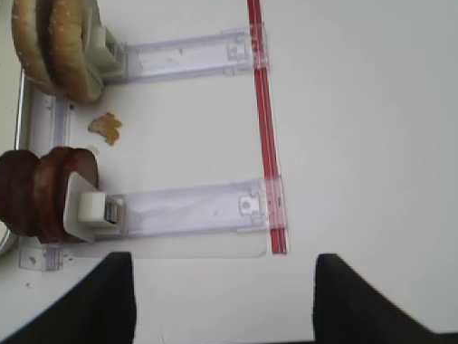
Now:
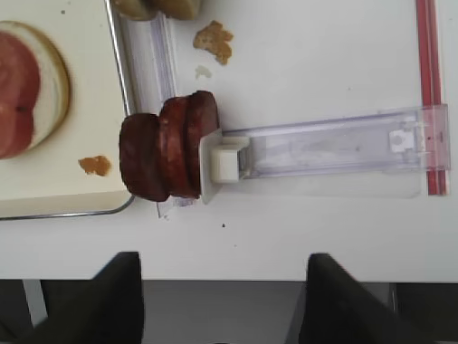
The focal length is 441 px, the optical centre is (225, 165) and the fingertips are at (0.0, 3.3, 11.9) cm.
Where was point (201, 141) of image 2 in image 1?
[71, 174]
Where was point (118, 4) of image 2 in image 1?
[27, 66]
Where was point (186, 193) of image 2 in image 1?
[52, 232]
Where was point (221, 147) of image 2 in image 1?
[92, 191]
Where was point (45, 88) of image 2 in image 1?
out of view
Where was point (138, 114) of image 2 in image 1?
[20, 150]
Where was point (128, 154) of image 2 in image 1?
[1, 171]
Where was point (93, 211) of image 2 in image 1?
out of view
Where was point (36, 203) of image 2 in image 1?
out of view
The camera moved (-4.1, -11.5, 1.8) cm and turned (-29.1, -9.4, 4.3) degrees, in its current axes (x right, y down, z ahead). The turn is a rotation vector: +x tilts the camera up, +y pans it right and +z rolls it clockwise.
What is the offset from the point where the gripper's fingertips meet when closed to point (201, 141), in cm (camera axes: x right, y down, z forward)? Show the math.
In image 1: (71, 174)
Lens distortion: small
Corrected for the turn = (71, 174) rotated by (29.1, 9.4, -4.3) degrees = (129, -53)
Parallax in y = -53 - 141 = -194 px
Pixels from centre = -53 - 165 = -218 px
Depth = (focal length · move down - pixels from centre · move ahead) / parallax = (441 · (-11.5) - (-218) · 1.8) / (-194) = (-5071.5 - (-392.4)) / (-194) = -4679.1 / (-194) = 24.1 cm
Right of the camera = (x - centre x) · depth / focal length = (201 - 225) · 24.1 / 441 = -1.3 cm
Down from the camera = (y - centre y) · depth / focal length = (141 - 165) · 24.1 / 441 = -1.3 cm
From the fingertips = (right, down, depth) - fingertips = (-1.3, -1.3, 24.1) - (0.0, 3.3, 11.9) = (-1.3, -4.6, 12.2) cm
Is that point where the fingertips would close? no
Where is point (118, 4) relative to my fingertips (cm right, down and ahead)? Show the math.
In image 1: (27, 66)
Lens distortion: small
Corrected for the turn = (27, 66) rotated by (29.1, 9.4, -4.3) degrees = (50, -191)
Parallax in y = -191 - 4 = -195 px
Pixels from centre = -191 - 165 = -356 px
Depth = (focal length · move down - pixels from centre · move ahead) / parallax = (441 · (-11.5) - (-356) · 1.8) / (-195) = (-5071.5 - (-640.8)) / (-195) = -4430.7 / (-195) = 22.7 cm
Right of the camera = (x - centre x) · depth / focal length = (118 - 225) · 22.7 / 441 = -5.5 cm
Down from the camera = (y - centre y) · depth / focal length = (4 - 165) · 22.7 / 441 = -8.3 cm
From the fingertips = (right, down, depth) - fingertips = (-5.5, -8.3, 22.7) - (0.0, 3.3, 11.9) = (-5.5, -11.6, 10.8) cm
Is that point where the fingertips would close? no
